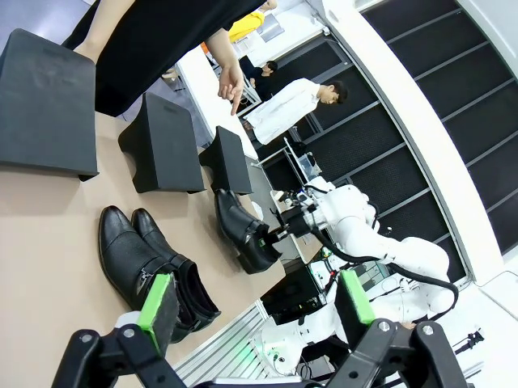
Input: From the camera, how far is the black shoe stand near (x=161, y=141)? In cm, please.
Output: 67.2
